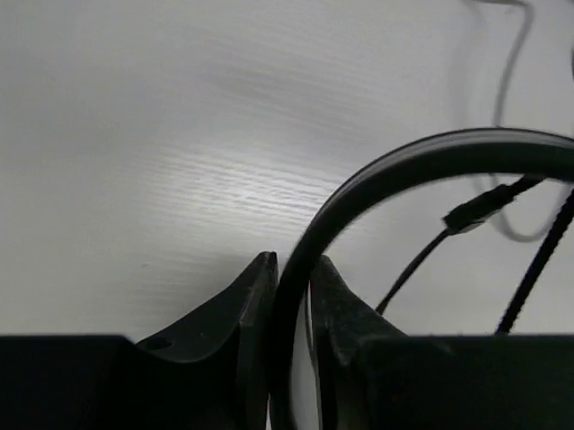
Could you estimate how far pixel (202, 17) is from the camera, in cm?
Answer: 23.0
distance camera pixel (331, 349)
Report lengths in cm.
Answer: 7.1
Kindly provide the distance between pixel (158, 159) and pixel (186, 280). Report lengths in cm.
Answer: 5.9
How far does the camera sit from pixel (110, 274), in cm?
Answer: 19.8
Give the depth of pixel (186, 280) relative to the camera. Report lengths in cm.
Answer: 20.9
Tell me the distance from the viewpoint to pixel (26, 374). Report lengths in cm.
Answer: 3.3
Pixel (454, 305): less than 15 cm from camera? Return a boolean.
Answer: False
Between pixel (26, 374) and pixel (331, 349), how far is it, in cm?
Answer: 4.7
